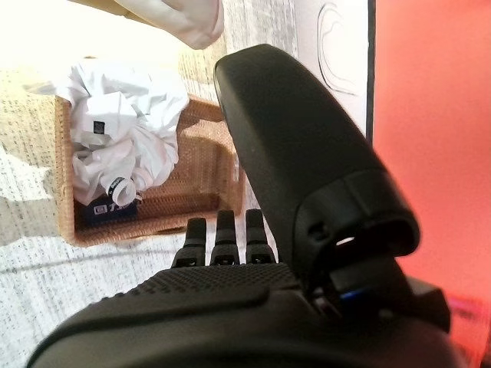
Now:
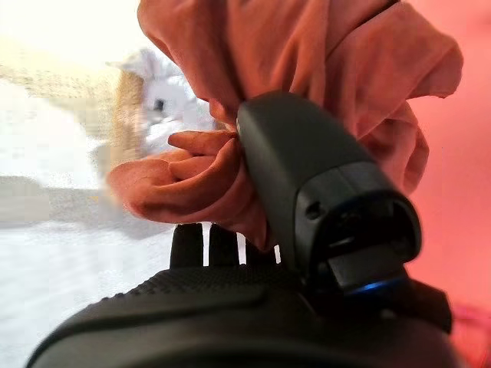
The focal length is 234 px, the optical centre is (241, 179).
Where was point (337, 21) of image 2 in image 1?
out of view
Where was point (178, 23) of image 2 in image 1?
out of view
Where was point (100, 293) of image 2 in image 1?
hidden
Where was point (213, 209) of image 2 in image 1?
moved
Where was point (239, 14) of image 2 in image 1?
out of view
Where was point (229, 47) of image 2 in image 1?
out of view
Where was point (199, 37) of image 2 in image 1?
out of view
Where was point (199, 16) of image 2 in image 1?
out of view
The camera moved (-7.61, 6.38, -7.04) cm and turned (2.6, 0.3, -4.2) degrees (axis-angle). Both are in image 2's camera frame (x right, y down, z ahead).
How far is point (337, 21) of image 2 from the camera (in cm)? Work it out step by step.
Same point in image 1: out of view, so can't triangulate
Estimated depth ≈ 9.4 cm
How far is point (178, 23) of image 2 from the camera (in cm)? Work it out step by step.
Same point in image 1: out of view, so can't triangulate
Estimated depth ≈ 10.9 cm
